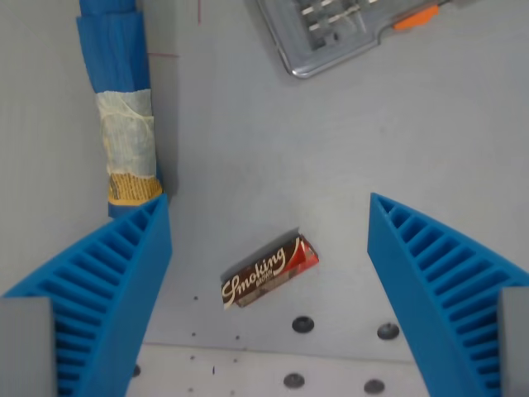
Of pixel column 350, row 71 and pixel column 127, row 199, pixel column 127, row 199 is higher.
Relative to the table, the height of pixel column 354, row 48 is 19 mm.
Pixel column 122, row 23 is 32 mm above the table.
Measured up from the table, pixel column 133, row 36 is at 29 mm.
